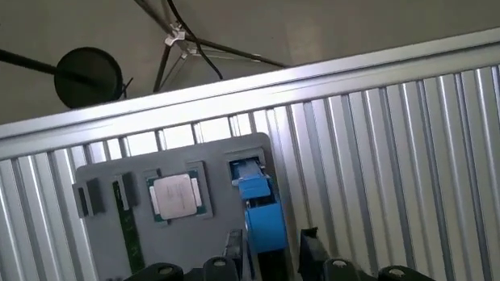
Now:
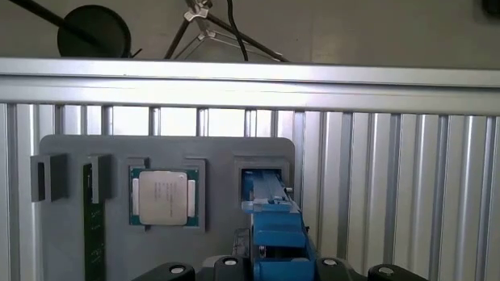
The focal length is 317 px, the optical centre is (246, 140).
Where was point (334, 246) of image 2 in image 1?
[319, 208]
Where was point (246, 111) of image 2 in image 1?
[229, 118]
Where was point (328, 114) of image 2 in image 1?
[292, 106]
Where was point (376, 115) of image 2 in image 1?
[330, 98]
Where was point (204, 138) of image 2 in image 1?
[199, 145]
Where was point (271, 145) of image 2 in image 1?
[249, 140]
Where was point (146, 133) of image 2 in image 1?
[156, 150]
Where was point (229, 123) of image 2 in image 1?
[218, 129]
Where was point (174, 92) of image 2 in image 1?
[170, 114]
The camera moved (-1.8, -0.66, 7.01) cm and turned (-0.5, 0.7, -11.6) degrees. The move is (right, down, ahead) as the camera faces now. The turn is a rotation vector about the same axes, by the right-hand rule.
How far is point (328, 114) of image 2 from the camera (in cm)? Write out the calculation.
In image 1: (292, 106)
Lens distortion: small
Corrected for the turn = (292, 106) rotated by (0.5, -0.7, 11.6) degrees = (294, 113)
Shift in x = 294 - 328 = -34 px
Pixels from centre = 294 - 246 = 48 px
Depth = (focal length * move right - pixels from centre * move ahead) / shift = (317 * (-1.8) - 48 * 7.01) / (-34) = (-570.6 - 336.48) / (-34) = -907.08 / (-34) = 26.7 cm
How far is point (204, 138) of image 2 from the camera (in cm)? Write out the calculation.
In image 1: (199, 145)
Lens distortion: small
Corrected for the turn = (199, 145) rotated by (0.5, -0.7, 11.6) degrees = (195, 132)
Shift in x = 195 - 204 = -9 px, too small to triangulate
Estimated depth ~ 25.4 cm
